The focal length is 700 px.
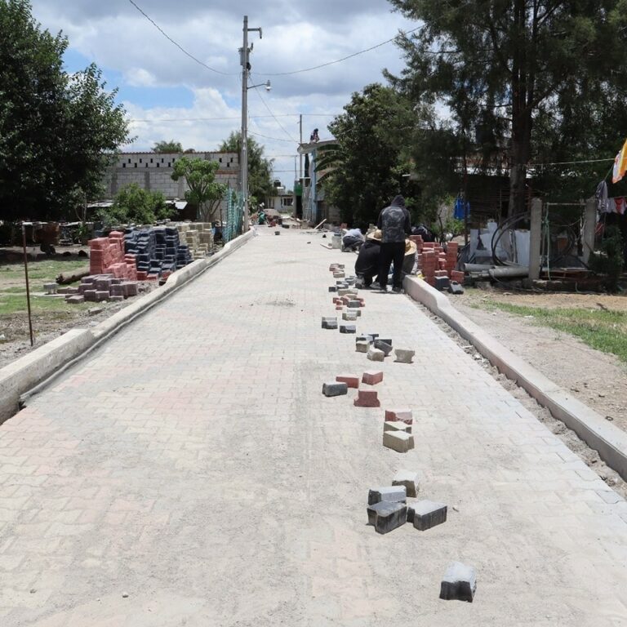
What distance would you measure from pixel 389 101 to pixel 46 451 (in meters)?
18.1

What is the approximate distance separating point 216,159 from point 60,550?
4480cm

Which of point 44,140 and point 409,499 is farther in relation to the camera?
point 44,140

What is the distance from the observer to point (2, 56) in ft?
66.9

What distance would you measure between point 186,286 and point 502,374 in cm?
846

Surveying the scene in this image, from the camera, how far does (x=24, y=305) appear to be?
37.6ft

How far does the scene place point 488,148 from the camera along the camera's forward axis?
775 inches

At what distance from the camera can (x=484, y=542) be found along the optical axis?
3596 mm

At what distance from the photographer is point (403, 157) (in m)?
21.7

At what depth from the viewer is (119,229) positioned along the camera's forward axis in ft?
70.8

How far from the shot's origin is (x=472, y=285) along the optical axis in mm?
16766

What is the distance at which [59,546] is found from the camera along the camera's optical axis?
3.48 meters

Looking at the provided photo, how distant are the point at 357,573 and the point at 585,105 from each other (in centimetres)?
1791

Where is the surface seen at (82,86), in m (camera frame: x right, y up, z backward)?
(-7.35, 7.22, -22.38)

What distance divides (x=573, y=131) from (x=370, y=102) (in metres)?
19.9

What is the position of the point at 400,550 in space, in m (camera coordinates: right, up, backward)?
(0.43, -1.18, -3.50)

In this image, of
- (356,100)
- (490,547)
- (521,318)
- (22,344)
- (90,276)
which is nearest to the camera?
(490,547)

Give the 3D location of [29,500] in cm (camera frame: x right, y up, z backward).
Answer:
(-162, -106, -400)

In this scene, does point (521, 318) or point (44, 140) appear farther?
point (44, 140)

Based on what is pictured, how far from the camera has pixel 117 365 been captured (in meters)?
7.21

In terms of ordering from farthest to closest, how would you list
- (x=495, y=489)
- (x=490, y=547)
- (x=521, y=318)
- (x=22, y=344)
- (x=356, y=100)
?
(x=356, y=100) > (x=521, y=318) > (x=22, y=344) > (x=495, y=489) > (x=490, y=547)

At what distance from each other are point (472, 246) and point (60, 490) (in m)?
17.7

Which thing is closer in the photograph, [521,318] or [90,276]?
[521,318]
